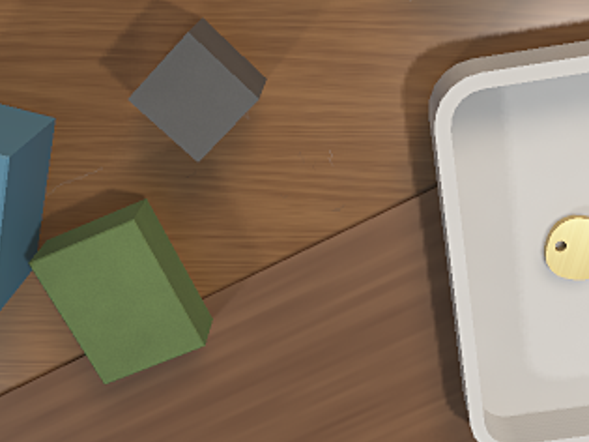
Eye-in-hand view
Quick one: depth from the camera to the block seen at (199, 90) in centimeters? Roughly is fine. I'd estimate 27 cm.
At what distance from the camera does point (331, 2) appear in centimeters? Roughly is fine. About 28 cm from the camera.
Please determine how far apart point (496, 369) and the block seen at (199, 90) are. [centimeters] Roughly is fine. That's roughly 15 cm.
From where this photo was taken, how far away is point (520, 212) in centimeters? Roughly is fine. Point (520, 212) sits about 30 cm away.
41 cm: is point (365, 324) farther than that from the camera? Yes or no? No.
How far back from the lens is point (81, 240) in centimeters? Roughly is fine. Looks like 29 cm.
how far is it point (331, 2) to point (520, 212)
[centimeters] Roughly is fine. My estimate is 9 cm.
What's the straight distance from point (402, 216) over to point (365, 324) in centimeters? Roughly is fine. They're about 4 cm apart.
